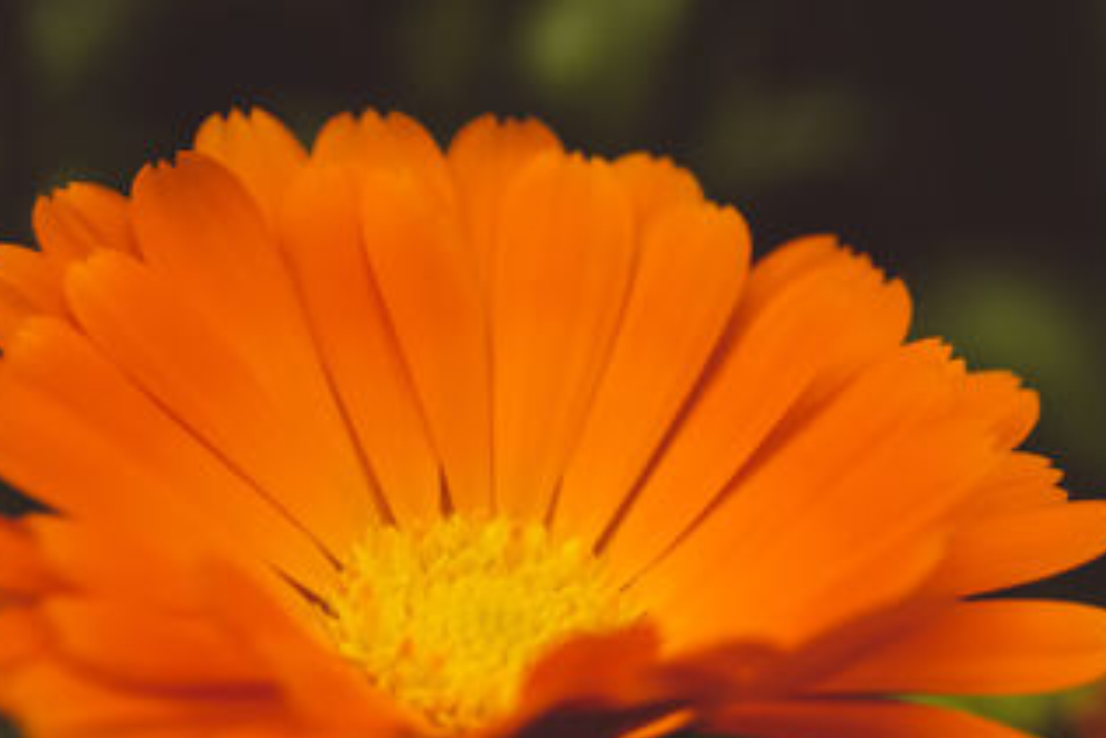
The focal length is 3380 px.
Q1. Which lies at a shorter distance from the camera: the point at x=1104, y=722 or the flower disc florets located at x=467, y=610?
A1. the flower disc florets located at x=467, y=610

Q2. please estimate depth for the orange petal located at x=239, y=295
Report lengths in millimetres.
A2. about 163 millimetres

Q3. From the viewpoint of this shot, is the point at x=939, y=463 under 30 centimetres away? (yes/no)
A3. yes

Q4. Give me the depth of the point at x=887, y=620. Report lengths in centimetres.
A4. about 14.4 centimetres

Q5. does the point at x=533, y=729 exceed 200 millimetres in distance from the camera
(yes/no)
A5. no

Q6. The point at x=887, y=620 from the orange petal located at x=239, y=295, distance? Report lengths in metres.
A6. about 0.038 metres

